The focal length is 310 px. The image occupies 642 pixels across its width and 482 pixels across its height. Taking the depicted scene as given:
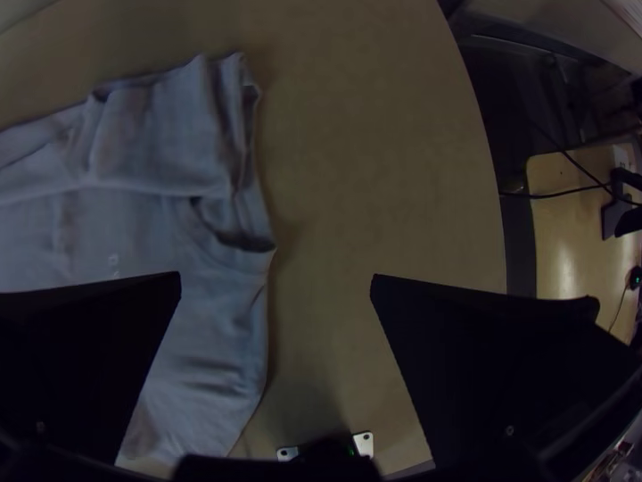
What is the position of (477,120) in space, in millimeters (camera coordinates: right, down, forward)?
(201, -142, 326)

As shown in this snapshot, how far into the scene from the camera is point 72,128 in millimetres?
233

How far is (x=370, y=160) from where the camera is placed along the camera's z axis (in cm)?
30.4

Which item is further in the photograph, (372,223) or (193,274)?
(372,223)

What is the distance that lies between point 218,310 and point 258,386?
9.2cm

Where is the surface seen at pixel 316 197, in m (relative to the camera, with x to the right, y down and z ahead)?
(-0.004, -0.042, 0.296)

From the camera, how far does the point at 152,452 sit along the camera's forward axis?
0.278 meters

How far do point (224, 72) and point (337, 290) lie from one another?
0.244m

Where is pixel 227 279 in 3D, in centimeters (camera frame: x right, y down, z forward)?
(-8.8, 3.9, 28.4)

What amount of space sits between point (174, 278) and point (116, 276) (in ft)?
0.760

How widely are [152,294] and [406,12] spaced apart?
41.3cm

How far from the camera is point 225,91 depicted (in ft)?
0.844

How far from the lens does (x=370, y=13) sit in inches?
11.65

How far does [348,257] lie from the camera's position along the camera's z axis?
30.5cm

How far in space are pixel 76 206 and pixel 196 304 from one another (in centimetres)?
17.1

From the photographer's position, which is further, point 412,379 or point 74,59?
point 74,59

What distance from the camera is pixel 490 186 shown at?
0.333 m

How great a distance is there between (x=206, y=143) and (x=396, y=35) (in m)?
0.260

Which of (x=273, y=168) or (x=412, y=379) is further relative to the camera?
(x=273, y=168)

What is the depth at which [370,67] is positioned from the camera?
299mm

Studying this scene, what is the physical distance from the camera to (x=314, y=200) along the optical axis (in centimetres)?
29.6
